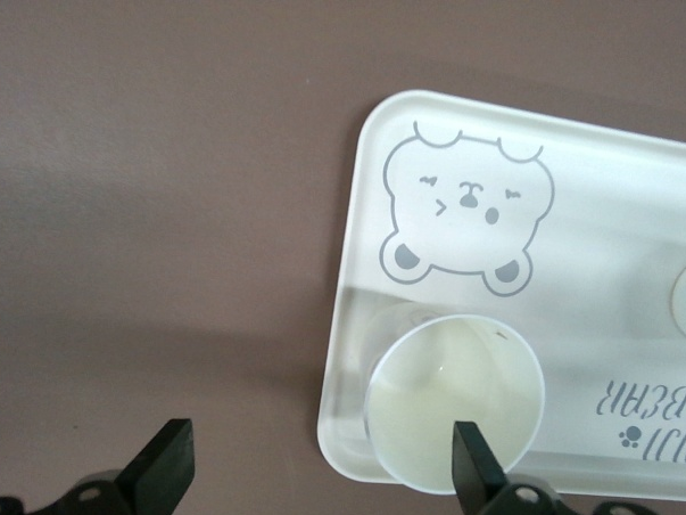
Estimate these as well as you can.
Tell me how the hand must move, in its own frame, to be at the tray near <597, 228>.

right: 15.9 cm, up: 8.3 cm, forward: 10.8 cm

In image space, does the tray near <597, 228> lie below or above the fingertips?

above

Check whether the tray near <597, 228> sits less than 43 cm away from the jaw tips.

yes

